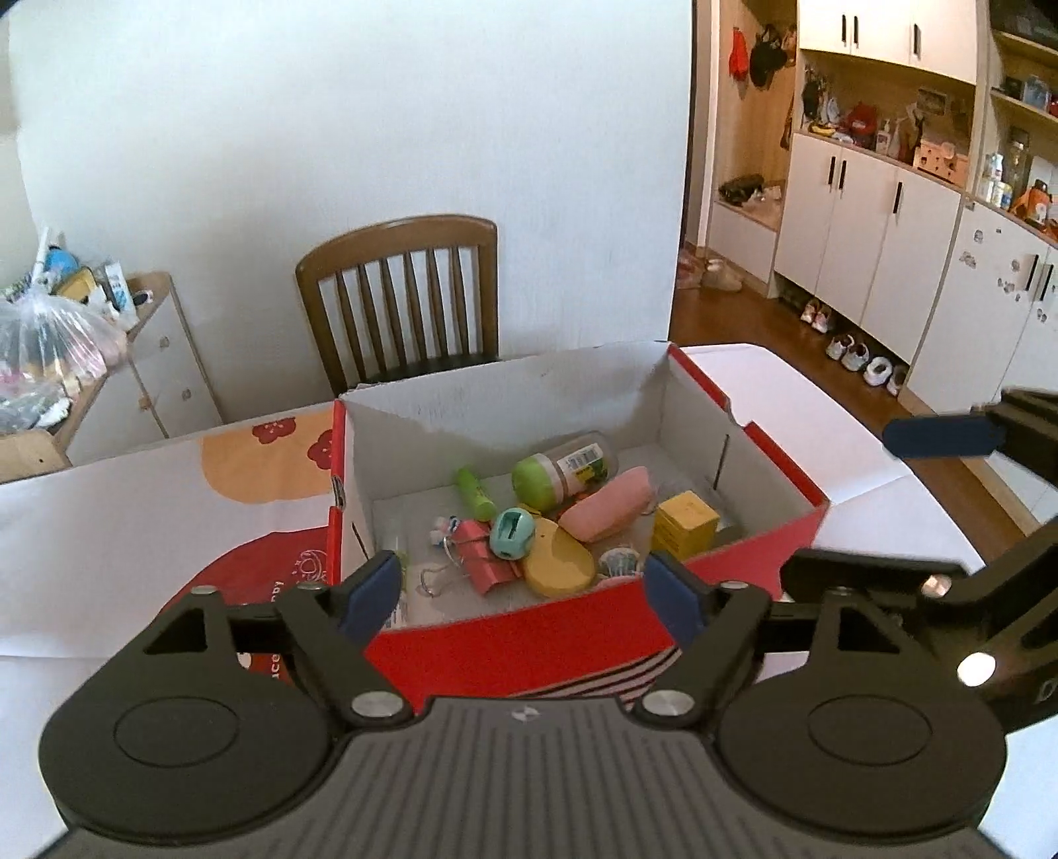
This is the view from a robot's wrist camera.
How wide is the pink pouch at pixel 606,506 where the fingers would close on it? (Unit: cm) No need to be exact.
approx. 3 centimeters
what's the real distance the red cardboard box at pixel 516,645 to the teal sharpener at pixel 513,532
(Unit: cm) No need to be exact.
approx. 11 centimeters
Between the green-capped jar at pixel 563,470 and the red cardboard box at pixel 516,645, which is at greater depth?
the green-capped jar
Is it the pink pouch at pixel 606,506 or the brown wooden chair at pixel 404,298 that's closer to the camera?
the pink pouch
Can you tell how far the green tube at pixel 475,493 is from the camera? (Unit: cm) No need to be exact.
approx. 37 centimeters
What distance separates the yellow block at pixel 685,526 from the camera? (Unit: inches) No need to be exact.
approx. 11 inches
